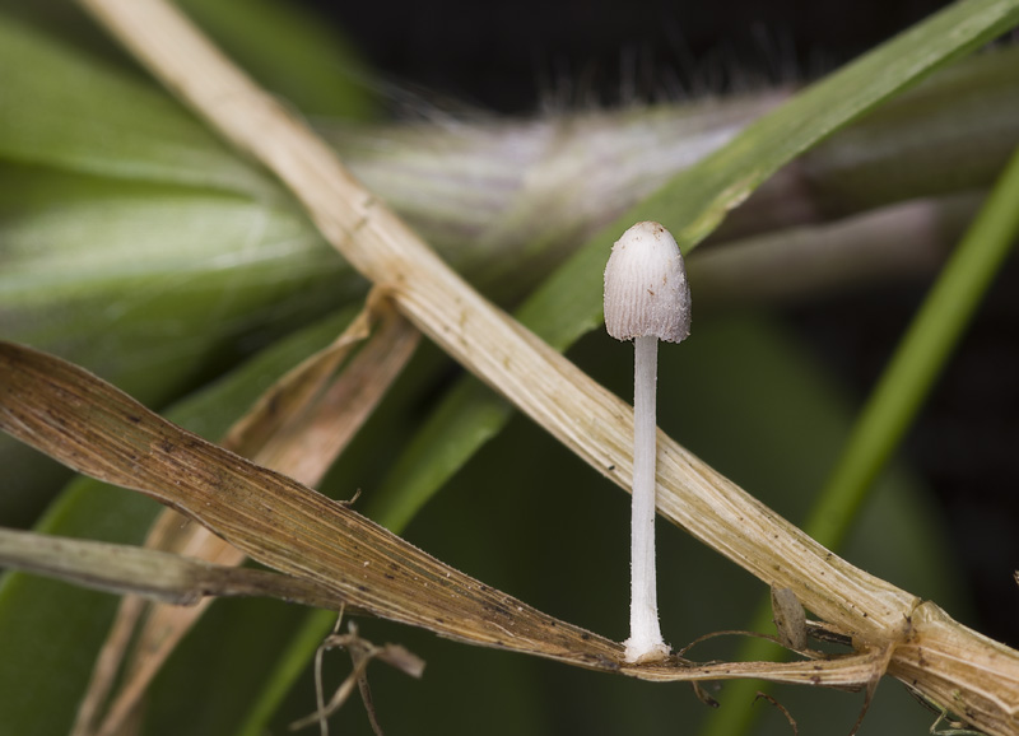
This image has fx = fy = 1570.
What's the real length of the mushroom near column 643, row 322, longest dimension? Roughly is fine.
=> 2 centimeters.
